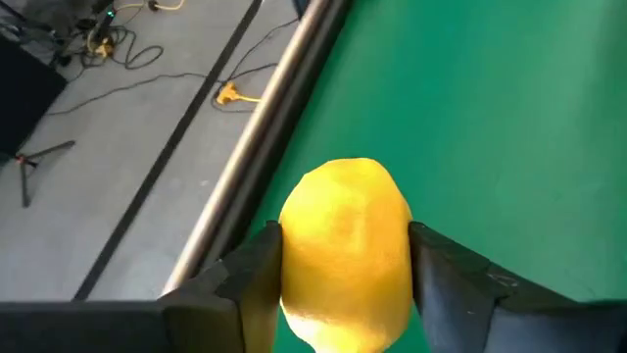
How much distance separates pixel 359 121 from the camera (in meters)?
0.218

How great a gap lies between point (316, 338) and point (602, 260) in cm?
14.5

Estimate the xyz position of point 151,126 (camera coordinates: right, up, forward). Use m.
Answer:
(-0.863, 0.280, 1.652)

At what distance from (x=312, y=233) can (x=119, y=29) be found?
267.6cm

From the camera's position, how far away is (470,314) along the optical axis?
0.066 meters

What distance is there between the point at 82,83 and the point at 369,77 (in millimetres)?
2433

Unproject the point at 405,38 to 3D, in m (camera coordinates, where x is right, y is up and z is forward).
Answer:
(0.066, 0.104, 0.233)

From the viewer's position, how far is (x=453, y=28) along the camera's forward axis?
22.3 cm

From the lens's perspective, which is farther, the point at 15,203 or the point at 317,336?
the point at 15,203

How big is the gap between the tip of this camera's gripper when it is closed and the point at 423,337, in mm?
88

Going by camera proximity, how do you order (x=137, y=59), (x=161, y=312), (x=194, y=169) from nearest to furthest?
(x=161, y=312)
(x=194, y=169)
(x=137, y=59)

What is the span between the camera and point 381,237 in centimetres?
9.0

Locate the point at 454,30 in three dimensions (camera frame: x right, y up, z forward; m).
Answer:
(0.097, 0.105, 0.221)

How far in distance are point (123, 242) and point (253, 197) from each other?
4.838 ft

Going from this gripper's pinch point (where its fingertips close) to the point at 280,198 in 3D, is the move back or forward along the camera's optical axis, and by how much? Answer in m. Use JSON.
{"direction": "forward", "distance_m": 0.104}

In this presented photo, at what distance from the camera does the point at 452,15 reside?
22.7 centimetres

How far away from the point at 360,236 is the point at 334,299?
1.8cm

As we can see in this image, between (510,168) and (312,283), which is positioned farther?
(510,168)

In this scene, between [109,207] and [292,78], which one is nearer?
[292,78]

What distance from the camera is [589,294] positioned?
0.143 metres

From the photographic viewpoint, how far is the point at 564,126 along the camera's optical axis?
0.571 feet

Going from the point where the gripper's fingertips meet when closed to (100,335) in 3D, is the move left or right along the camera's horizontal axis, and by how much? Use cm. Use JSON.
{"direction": "left", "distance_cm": 3.5}

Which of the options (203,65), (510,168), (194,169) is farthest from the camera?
(203,65)

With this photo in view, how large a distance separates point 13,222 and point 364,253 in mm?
2337

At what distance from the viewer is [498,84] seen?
19.6 centimetres

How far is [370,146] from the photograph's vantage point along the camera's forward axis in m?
0.208

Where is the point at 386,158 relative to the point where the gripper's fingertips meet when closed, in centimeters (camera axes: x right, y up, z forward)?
(3.4, 3.2, 9.1)
